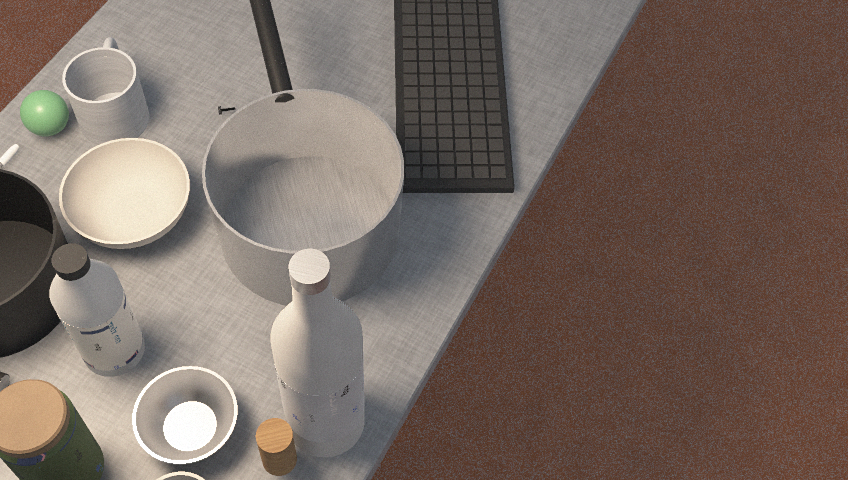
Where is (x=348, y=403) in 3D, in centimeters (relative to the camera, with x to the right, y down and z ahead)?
(-6.6, 14.3, 91.4)

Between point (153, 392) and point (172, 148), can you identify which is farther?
point (172, 148)

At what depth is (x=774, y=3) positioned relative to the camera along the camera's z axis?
7.876 ft

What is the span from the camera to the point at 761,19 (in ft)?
7.785

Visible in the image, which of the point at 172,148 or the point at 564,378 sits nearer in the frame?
the point at 172,148

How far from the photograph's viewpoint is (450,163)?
45.98 inches

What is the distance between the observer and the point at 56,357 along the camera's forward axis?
41.15 inches

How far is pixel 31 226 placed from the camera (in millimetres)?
1119

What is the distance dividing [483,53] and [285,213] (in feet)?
1.040

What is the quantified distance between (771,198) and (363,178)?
1.221 m

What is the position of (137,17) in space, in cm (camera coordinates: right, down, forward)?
(-35.2, -27.3, 128.5)

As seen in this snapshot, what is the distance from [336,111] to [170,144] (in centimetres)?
21.2

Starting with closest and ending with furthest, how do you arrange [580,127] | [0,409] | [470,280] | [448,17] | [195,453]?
1. [0,409]
2. [195,453]
3. [470,280]
4. [448,17]
5. [580,127]

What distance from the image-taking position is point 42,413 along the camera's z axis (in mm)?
870

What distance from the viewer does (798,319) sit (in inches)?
77.64

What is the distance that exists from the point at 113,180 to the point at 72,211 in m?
0.064

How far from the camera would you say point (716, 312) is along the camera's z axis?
1.973 m
